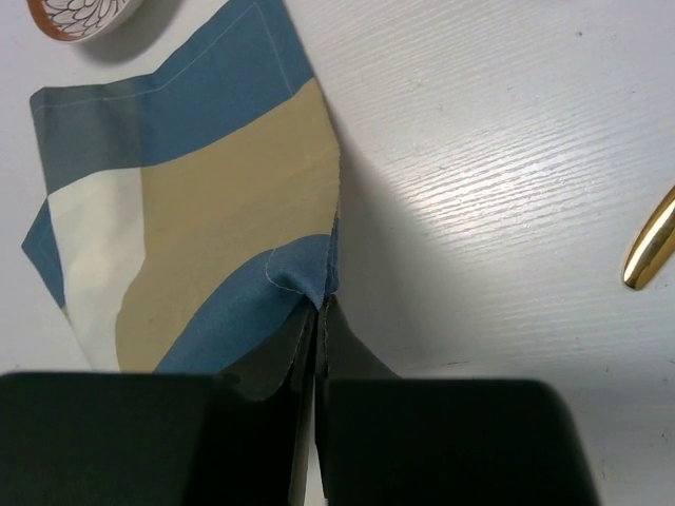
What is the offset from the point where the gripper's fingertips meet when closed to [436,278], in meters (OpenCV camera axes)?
(0.067, -0.005, 0.105)

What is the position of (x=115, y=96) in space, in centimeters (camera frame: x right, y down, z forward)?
(-20.9, -15.4, 38.5)

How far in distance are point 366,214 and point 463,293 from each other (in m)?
0.081

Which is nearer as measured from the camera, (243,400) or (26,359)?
(243,400)

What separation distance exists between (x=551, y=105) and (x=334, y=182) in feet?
0.448

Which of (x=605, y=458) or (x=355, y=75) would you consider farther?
(x=355, y=75)

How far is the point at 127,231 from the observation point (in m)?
0.356

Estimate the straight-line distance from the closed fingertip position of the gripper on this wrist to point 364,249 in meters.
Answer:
0.132

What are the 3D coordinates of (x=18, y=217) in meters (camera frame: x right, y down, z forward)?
(-0.376, -0.049, 0.481)

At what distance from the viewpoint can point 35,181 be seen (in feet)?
1.530

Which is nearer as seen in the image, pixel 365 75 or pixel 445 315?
pixel 445 315

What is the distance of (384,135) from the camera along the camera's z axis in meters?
0.273

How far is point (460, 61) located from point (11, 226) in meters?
0.528

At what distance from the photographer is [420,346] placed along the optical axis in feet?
0.848

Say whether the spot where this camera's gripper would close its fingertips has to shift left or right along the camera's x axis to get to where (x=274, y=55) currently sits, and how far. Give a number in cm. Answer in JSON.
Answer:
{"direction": "left", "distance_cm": 4.2}

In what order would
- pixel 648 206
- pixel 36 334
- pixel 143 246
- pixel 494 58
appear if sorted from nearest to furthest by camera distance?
pixel 648 206 → pixel 494 58 → pixel 143 246 → pixel 36 334

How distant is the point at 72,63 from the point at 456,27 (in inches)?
16.18

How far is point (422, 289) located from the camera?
25.8 centimetres

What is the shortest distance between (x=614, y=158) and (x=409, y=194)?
112 mm

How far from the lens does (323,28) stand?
0.298 meters

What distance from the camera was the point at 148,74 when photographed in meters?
0.382

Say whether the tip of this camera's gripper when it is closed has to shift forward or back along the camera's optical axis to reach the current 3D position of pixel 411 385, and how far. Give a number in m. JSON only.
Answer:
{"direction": "back", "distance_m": 0.115}

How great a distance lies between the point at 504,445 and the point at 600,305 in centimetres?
22.4

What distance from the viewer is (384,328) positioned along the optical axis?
10.59 inches

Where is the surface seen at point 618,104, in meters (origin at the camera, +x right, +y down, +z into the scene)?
(0.147, -0.081, 0.214)

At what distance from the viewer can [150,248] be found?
0.348 meters

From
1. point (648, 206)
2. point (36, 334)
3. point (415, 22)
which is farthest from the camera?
point (36, 334)
